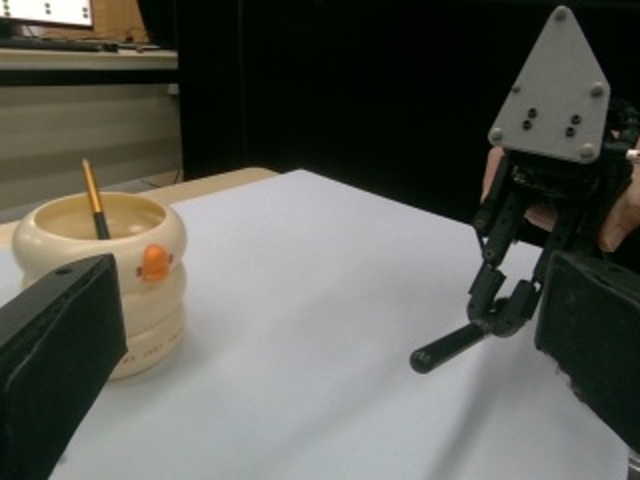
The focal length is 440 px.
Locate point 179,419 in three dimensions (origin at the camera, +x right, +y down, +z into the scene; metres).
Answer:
(-0.085, 0.108, 0.254)

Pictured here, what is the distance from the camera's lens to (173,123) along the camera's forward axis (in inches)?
72.84

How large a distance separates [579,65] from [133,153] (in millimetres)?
1762

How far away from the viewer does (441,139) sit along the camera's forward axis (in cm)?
106.3

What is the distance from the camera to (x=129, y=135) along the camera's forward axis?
1679mm

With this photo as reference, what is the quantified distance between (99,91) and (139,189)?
438mm

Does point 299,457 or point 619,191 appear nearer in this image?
point 299,457

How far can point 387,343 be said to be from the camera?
352 millimetres

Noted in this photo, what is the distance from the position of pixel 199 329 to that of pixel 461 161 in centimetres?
86.5

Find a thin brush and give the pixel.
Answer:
(93,201)

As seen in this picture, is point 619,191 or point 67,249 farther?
point 619,191

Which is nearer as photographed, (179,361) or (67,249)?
(67,249)

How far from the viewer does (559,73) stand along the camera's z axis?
0.774 ft

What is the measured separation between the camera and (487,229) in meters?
0.298

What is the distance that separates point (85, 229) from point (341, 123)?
1.051m

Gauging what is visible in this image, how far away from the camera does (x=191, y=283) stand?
386mm

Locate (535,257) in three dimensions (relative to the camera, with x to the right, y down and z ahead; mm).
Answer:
(253, 20, 533)

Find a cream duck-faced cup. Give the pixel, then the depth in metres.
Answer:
[149, 303], 0.259 metres

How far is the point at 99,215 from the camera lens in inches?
11.18
